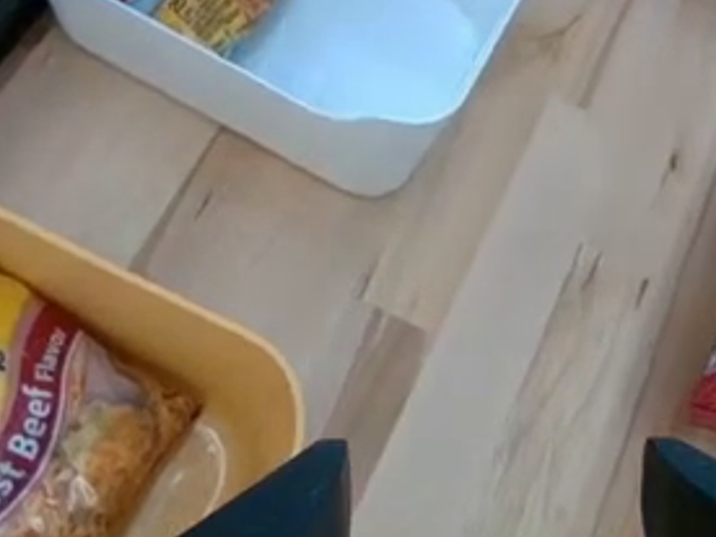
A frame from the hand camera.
the point at x=686, y=237 depth:
16.5 inches.
the point at x=429, y=40 to the point at x=559, y=470 straight line:
8.7 inches.
the point at x=76, y=188 camera depth:
14.6 inches.
the point at x=559, y=470 camera range:
14.2 inches.
line length the point at x=546, y=188 to the point at x=76, y=188:
8.6 inches.
